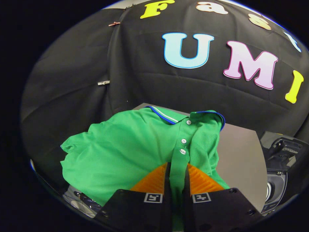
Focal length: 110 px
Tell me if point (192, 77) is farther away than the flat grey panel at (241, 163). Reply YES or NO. YES.
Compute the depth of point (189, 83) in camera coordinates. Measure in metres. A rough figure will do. About 0.69 metres.
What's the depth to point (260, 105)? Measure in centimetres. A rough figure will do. About 50 centimetres.
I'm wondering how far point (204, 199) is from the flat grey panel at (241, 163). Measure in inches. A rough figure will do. About 7 inches.
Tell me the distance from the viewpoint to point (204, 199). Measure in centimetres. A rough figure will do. About 5 centimetres.
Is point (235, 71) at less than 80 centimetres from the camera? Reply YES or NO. YES.
